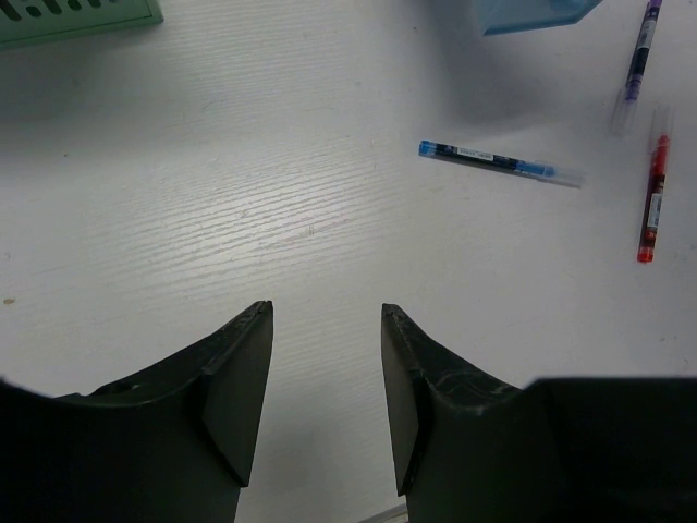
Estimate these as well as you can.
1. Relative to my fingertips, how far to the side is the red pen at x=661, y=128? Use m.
right by 0.287 m
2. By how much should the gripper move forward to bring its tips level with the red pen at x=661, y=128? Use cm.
25.1 cm
